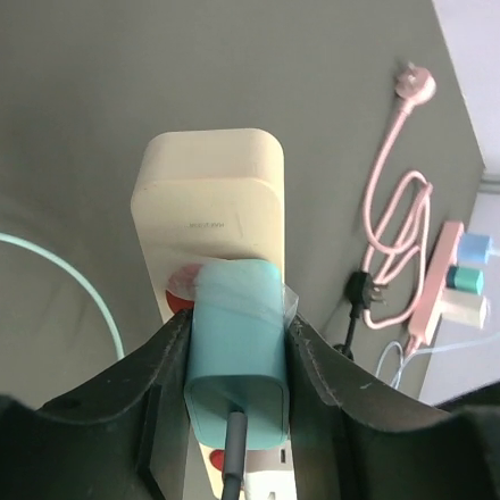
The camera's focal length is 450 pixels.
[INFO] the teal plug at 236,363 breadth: 2.6 cm.
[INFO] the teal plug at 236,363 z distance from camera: 11.8 cm.
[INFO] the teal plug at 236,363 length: 4.3 cm.
